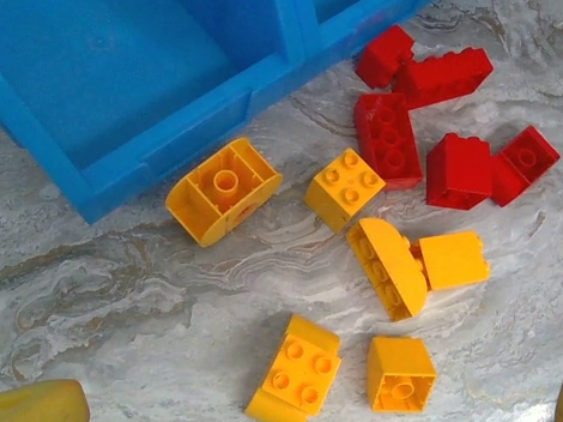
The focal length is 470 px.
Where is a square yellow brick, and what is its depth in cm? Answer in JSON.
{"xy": [347, 184], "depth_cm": 27.6}
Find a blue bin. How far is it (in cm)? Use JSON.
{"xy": [121, 55], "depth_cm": 31.3}
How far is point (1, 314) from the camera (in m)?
0.26
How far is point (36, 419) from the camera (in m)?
0.08
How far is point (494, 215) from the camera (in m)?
0.33
